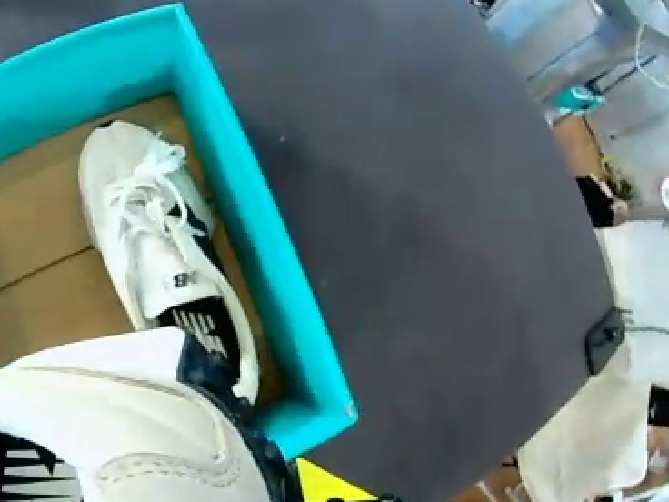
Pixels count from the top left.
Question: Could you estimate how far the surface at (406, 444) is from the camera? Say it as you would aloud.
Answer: forty centimetres

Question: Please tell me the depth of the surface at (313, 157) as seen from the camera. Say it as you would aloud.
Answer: forty-three centimetres

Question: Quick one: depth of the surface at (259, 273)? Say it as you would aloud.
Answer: thirty-one centimetres

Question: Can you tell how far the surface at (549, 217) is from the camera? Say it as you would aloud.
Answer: fifty-eight centimetres

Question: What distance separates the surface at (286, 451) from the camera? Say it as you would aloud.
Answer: twenty-two centimetres

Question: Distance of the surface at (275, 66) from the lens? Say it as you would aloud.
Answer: forty-five centimetres

